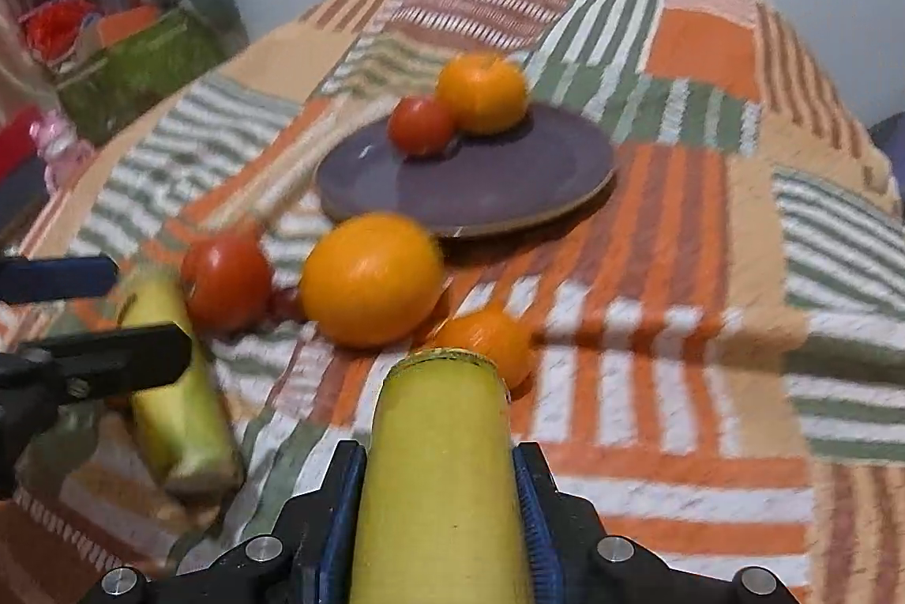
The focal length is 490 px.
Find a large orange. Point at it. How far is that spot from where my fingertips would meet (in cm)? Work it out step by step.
Where the fingertips would meet: at (437, 473), depth ≈ 12.9 cm
Large orange: at (370, 284), depth ≈ 19.2 cm
Forward = object depth - fingertip depth = 19.2 - 12.9 = 6.3 cm
Right of the fingertips ≈ -2.6 cm
Down from the fingertips ≈ -5.8 cm
Total distance = sqrt(forward^2 + right^2 + down^2) = sqrt(6.3^2 + (-2.6)^2 + (-5.8)^2) = 8.9 cm
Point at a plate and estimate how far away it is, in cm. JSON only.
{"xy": [524, 177], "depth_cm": 28.5}
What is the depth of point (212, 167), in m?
0.368
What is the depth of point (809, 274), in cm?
20.3
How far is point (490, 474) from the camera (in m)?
0.096
